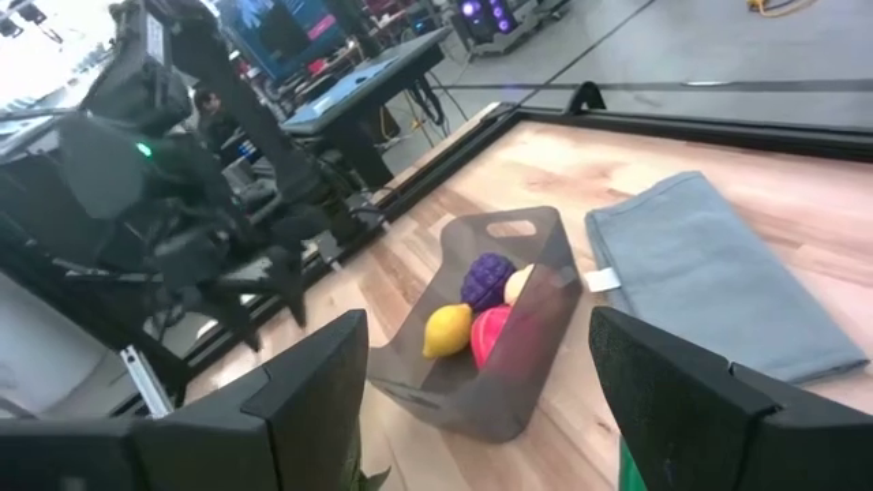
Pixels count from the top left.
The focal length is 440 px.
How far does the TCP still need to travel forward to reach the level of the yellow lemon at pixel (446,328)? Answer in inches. Roughly 10.4 inches
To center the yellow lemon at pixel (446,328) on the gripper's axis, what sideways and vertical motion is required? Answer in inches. Left by 0.1 inches and down by 6.3 inches
